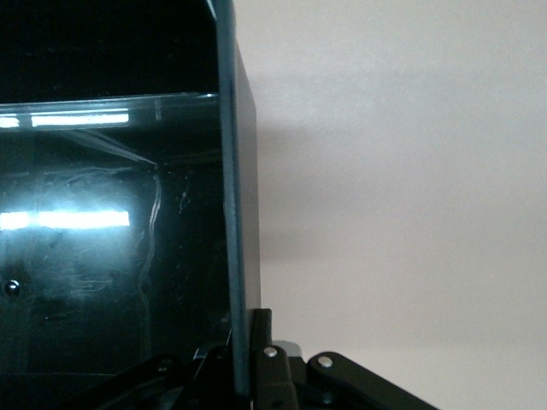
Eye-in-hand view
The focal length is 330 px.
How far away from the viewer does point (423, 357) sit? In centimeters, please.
Approximately 33.6 cm.

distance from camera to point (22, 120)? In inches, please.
That's 9.5 in.

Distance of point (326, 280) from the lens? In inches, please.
Close to 12.3 in.

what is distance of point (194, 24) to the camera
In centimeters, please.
Somewhere near 14.1 cm.

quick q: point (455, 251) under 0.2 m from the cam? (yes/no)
No.

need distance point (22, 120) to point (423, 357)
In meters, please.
Just about 0.413 m.

